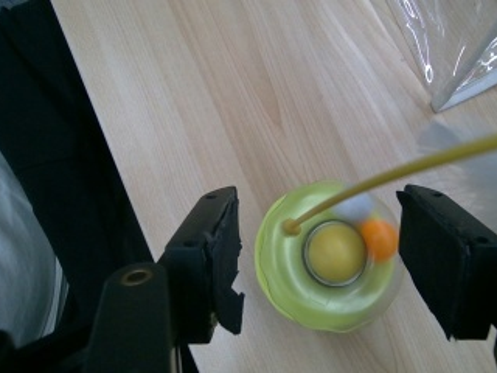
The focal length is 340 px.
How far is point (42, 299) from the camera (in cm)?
25.0
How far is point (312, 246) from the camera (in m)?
0.184
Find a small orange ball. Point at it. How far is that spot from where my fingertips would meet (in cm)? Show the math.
Where the fingertips would meet: at (319, 206), depth ≈ 11.2 cm
Small orange ball: at (379, 233), depth ≈ 18.8 cm
Ahead = object depth − fingertip depth = 18.8 − 11.2 = 7.6 cm
Right of the fingertips ≈ 3.9 cm
Down from the fingertips ≈ 2.0 cm
Straight-line distance = √(ahead² + right² + down²) = √(7.6² + 3.9² + 2.0²) = 8.8 cm
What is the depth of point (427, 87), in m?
0.265
